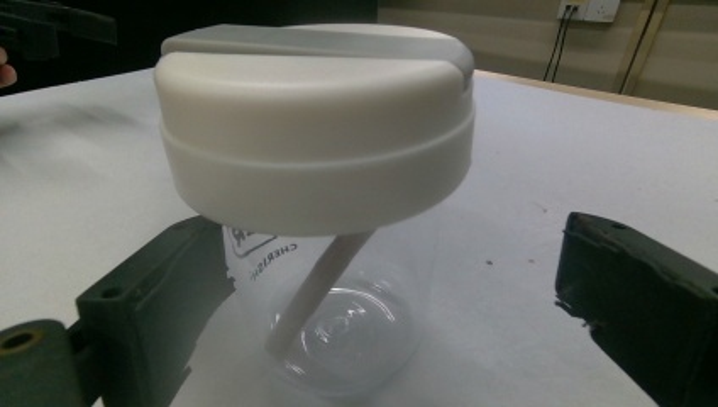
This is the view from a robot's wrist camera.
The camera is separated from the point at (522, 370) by 14.1 cm.
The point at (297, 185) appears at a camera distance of 7.2 cm.
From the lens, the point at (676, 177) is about 25.3 cm away.
